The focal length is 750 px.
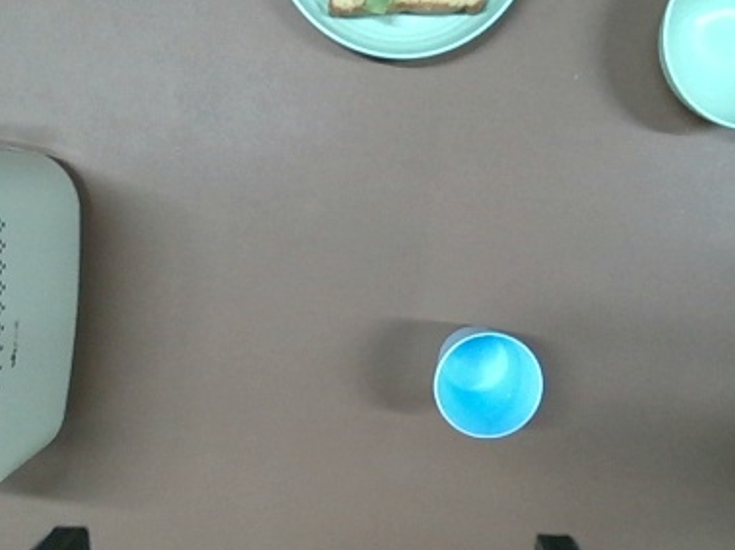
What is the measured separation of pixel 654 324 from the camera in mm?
611

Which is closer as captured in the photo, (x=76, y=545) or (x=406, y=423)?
(x=76, y=545)

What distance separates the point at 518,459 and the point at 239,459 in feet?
0.770

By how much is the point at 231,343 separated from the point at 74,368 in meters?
0.135

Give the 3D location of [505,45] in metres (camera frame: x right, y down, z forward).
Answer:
(0.107, -0.179, 0.588)

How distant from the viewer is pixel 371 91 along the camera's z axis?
0.594m

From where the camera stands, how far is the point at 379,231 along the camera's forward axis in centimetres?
60.7

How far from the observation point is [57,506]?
2.097ft

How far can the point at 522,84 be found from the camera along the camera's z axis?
591 mm

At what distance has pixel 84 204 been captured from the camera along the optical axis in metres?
0.608

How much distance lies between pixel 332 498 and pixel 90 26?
1.418 ft

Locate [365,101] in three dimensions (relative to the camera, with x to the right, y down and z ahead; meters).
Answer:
(-0.002, -0.136, 0.595)

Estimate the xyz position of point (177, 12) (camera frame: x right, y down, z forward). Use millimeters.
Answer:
(-149, -206, 589)

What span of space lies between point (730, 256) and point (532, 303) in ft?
0.532

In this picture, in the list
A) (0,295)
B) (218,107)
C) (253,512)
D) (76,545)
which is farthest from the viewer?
(253,512)

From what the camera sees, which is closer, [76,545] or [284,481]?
[76,545]

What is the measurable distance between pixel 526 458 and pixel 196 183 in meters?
0.354

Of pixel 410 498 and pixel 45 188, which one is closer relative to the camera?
pixel 45 188

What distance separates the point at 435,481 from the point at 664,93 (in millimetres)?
363

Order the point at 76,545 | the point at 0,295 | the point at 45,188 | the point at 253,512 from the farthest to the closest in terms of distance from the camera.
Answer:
the point at 253,512 > the point at 45,188 > the point at 0,295 > the point at 76,545

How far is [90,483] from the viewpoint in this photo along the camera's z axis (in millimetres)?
636

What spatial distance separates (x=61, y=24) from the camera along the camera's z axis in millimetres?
592

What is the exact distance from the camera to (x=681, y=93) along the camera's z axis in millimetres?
545
